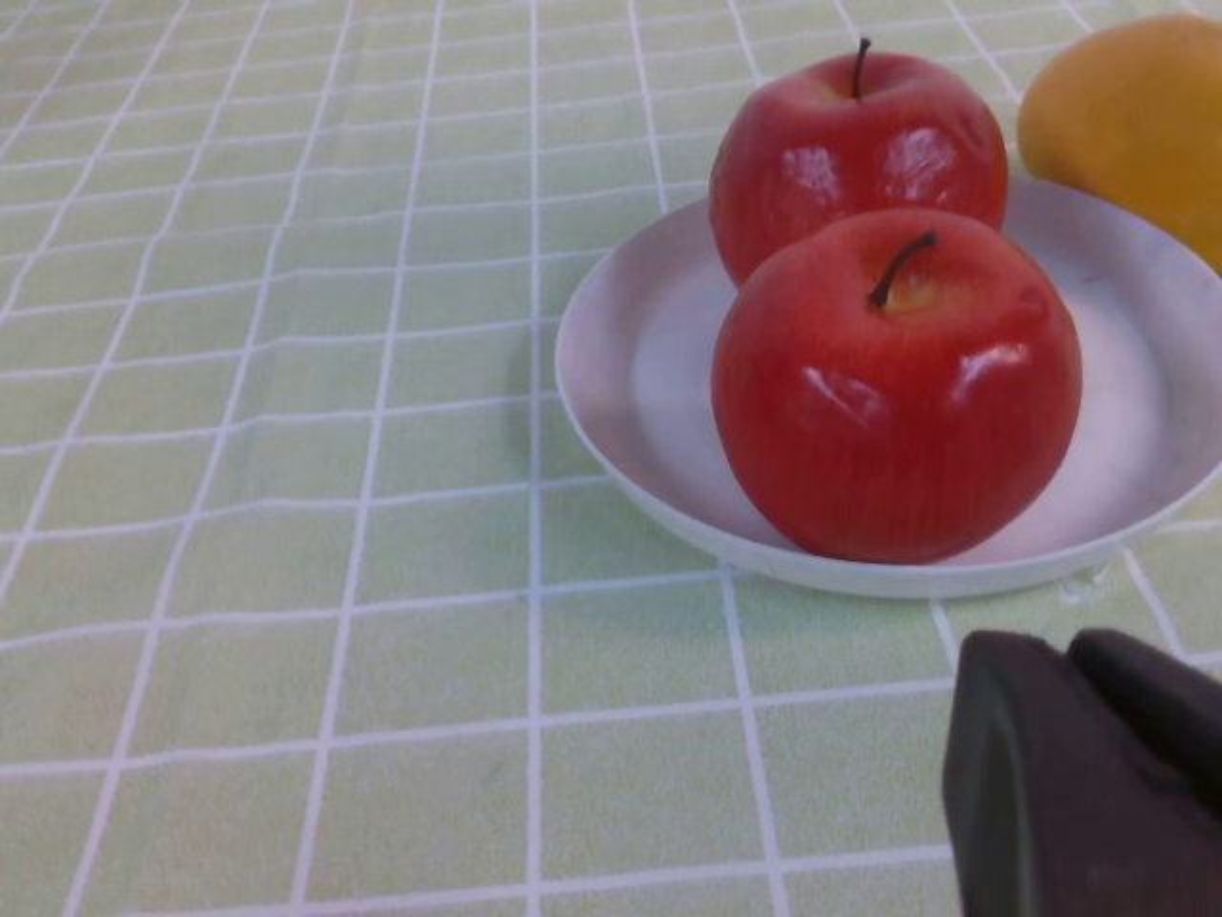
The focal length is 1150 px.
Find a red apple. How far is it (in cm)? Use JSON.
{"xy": [898, 381], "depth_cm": 23.1}
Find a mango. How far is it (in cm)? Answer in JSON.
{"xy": [1117, 125], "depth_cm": 34.2}
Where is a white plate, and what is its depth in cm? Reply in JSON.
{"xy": [642, 316], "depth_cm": 35.8}
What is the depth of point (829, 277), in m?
0.245
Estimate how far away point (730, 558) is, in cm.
27.5
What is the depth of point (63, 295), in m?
0.418
